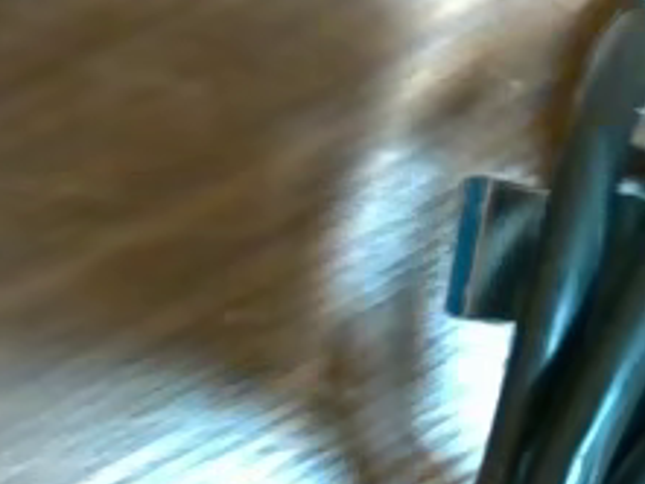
Prompt: Give an estimate of the distance between point (185, 342) and point (550, 228). (Unit: mm)
Response: 43 mm

Prompt: What's the range from the camera to point (553, 281), in mm?
Response: 87 mm

Prompt: Depth reading at point (427, 16), in mm?
Response: 101 mm

Prompt: Distance of point (474, 424) relative to point (407, 252), in mm?
Response: 26 mm

Prompt: Report the depth value at point (342, 182). (Unit: mm)
Response: 105 mm

Prompt: Okay, point (474, 424) versus point (550, 228): which one's closer to the camera?
Response: Point (550, 228)

Prompt: What distance separates point (185, 342) from the camera, in mm?
Response: 109 mm

